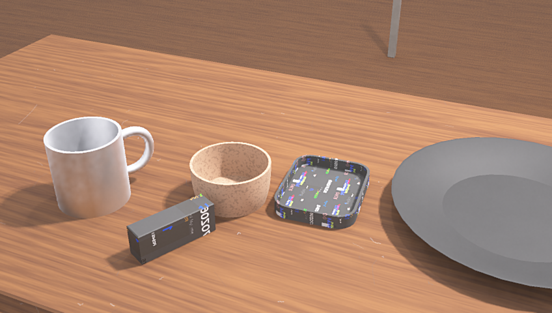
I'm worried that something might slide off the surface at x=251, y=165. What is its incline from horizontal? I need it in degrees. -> 83 degrees.
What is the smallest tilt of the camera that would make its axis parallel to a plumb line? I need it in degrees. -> 59 degrees.
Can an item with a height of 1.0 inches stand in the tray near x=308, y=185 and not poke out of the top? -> No.
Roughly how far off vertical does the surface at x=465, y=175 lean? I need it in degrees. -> 75 degrees.
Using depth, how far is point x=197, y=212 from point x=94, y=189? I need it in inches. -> 4.5 inches.
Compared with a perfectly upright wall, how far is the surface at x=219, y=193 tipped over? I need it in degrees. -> 2 degrees.
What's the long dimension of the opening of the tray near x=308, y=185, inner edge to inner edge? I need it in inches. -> 4.1 inches.
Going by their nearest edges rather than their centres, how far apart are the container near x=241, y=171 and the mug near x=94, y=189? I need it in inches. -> 2.1 inches.
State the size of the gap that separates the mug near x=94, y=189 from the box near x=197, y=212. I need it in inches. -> 2.8 inches.
